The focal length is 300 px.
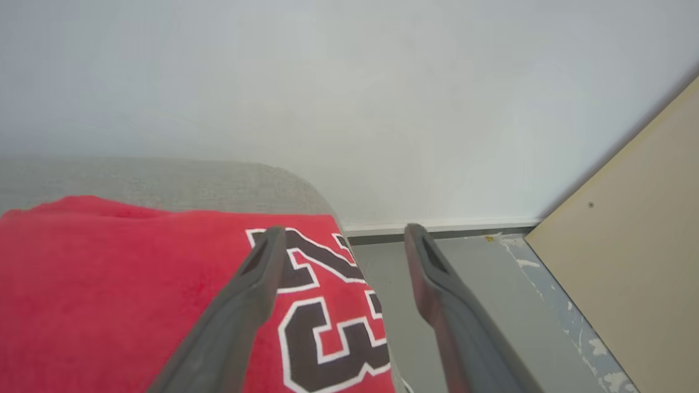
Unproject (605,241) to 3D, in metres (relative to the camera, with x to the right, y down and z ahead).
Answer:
(0.598, 0.104, 0.675)

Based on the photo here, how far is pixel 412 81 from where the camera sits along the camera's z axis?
0.43 metres

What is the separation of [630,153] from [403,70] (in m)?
0.60

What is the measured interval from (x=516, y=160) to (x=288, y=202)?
1.607 feet

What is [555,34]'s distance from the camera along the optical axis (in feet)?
1.41

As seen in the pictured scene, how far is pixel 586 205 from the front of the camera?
0.72 metres

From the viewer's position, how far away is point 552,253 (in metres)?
0.78

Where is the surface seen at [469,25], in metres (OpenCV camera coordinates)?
(0.152, -0.216, 0.395)

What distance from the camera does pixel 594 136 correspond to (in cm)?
60.5

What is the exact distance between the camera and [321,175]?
494 millimetres

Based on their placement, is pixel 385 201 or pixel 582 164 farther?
pixel 582 164

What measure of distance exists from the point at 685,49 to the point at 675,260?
0.39 m

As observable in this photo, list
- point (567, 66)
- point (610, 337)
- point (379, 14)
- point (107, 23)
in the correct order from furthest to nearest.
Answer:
point (610, 337) > point (567, 66) > point (379, 14) > point (107, 23)

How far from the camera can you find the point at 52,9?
0.920ft

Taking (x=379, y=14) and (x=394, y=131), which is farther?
(x=394, y=131)

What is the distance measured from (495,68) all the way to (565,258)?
575mm

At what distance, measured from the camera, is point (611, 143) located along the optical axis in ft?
2.10

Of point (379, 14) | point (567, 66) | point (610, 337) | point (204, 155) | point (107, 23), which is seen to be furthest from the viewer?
point (610, 337)

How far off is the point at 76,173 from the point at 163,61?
0.511 feet

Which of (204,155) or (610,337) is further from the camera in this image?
(610,337)

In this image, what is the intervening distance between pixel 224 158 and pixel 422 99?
29.2 cm

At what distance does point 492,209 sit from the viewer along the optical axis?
0.69 meters

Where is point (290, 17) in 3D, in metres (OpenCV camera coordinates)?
(-0.063, -0.192, 0.343)
